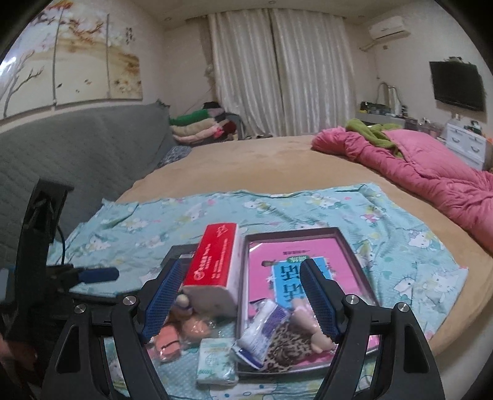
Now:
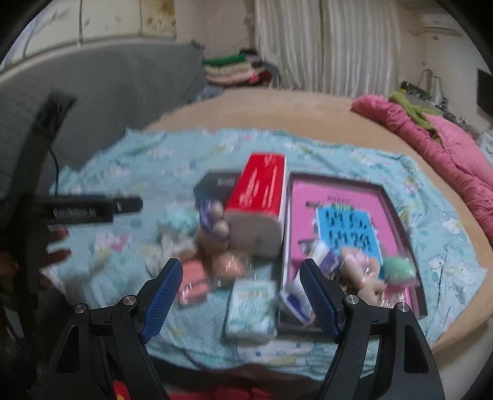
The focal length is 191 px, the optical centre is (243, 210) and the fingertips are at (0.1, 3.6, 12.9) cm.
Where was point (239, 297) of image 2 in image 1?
[205, 352]
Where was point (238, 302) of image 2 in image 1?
[204, 356]
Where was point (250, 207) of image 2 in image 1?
[203, 279]
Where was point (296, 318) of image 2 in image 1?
[250, 366]
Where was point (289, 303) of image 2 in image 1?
[241, 355]
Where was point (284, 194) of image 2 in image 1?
[236, 260]
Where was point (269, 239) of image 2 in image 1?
[224, 303]
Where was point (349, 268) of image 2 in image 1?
[301, 317]
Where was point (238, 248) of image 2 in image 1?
[200, 313]
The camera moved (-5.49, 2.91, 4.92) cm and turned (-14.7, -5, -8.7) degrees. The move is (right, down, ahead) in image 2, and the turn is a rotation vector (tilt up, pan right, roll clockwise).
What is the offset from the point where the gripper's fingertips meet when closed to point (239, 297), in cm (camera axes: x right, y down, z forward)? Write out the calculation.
Match in image 1: (205, 352)
Lens distortion: too large to triangulate
Depth by eye ≈ 21.3 cm
Right of the camera ≈ -0.4 cm
Down from the camera ≈ 10.5 cm
Offset = (right, down, depth) - fingertips = (-0.4, 10.5, 21.3) - (0.1, 3.6, 12.9) = (-0.5, 6.9, 8.4) cm
Between the fingers? no
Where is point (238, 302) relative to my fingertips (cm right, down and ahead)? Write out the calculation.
Match in image 1: (204, 356)
Lens distortion: too large to triangulate
Depth by eye ≈ 20.8 cm
Right of the camera ≈ -0.5 cm
Down from the camera ≈ 10.8 cm
Offset = (right, down, depth) - fingertips = (-0.5, 10.8, 20.8) - (0.1, 3.6, 12.9) = (-0.6, 7.2, 7.9) cm
Between the fingers? no
